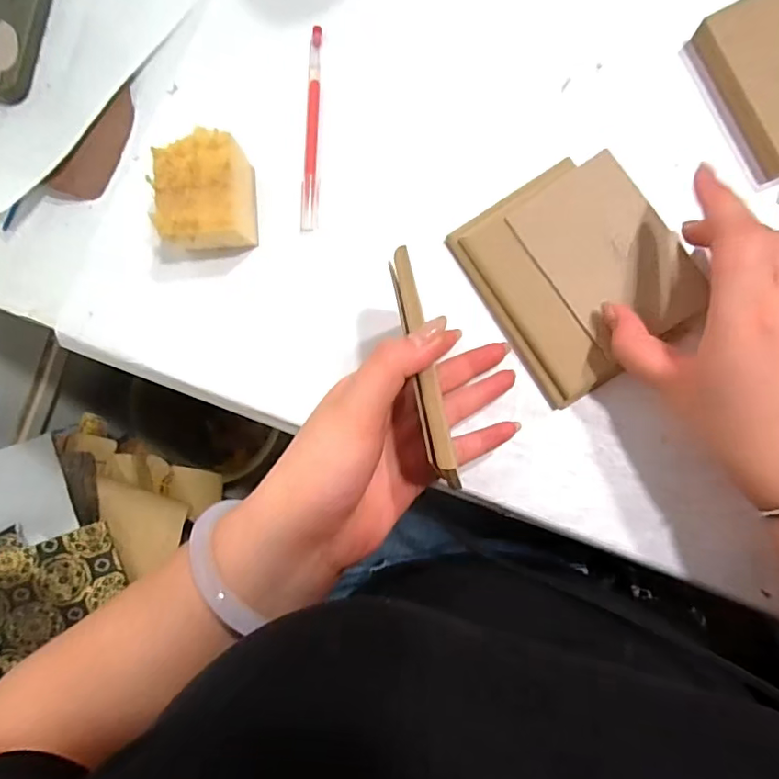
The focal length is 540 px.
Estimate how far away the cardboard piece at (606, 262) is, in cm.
33.4
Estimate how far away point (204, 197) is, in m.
0.346
